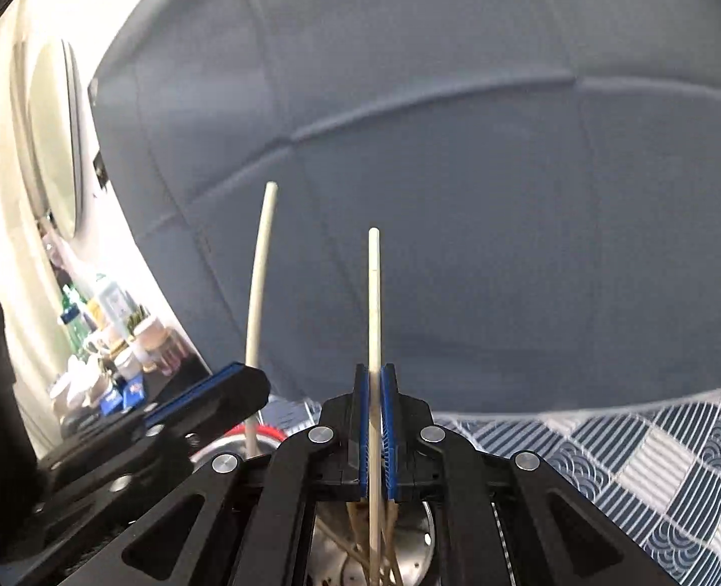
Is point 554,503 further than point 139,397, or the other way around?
point 139,397

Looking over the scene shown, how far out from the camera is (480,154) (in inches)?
6.77

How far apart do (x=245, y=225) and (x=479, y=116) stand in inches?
8.96

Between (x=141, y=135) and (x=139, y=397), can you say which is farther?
(x=139, y=397)

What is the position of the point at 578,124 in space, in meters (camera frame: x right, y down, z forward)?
(0.132, -0.104, 0.133)

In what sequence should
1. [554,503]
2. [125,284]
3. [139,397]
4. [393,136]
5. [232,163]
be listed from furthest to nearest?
[125,284]
[139,397]
[232,163]
[393,136]
[554,503]

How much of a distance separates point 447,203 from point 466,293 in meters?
0.074

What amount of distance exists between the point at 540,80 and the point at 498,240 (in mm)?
116

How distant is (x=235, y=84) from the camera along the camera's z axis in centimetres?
20.2

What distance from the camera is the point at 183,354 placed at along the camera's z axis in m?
0.501

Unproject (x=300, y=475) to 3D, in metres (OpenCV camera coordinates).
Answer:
(-0.014, 0.042, 0.062)

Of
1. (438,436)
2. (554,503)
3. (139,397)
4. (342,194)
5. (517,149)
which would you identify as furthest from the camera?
(139,397)

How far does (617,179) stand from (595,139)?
3.0 centimetres

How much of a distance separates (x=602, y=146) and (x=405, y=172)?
138mm

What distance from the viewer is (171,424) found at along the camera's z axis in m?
0.084

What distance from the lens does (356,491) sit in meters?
0.065

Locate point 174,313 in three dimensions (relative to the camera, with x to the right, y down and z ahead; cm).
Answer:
(-32.6, 3.4, 47.0)

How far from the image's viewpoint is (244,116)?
21.7 centimetres

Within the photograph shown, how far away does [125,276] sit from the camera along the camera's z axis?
0.499 m

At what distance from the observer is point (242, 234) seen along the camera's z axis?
292 millimetres

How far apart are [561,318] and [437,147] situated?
0.529 ft

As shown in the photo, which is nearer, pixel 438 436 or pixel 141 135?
pixel 438 436

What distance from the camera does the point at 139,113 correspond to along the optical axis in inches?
10.16
